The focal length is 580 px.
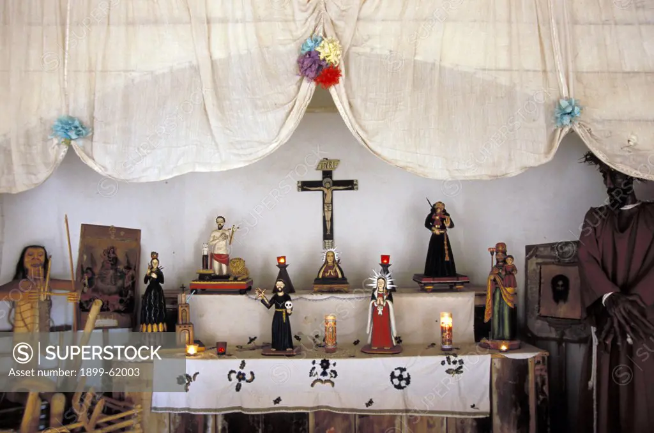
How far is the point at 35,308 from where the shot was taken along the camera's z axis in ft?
13.2

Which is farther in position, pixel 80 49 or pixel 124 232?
pixel 124 232

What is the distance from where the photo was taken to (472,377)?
3861 mm

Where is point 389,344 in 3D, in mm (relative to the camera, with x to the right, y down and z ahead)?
(430, 875, 3990)

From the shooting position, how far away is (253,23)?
365 centimetres

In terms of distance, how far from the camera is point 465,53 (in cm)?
368

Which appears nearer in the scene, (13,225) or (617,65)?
(617,65)

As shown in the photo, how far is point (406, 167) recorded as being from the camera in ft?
11.8

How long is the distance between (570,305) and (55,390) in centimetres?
362

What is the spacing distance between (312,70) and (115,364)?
2.34 meters

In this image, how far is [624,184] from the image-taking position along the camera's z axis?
3873mm

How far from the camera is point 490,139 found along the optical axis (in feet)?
11.9

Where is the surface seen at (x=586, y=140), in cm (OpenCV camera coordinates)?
(160, -47, 361)

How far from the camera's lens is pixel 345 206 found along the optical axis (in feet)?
15.2

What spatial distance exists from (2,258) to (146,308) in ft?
3.92

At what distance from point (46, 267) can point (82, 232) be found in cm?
37

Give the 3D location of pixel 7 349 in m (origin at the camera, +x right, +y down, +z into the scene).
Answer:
(-2.20, 0.92, 4.03)

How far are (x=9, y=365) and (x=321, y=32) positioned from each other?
304cm

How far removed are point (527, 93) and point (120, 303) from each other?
319 cm

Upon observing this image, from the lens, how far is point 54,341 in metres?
4.19

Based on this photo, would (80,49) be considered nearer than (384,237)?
Yes
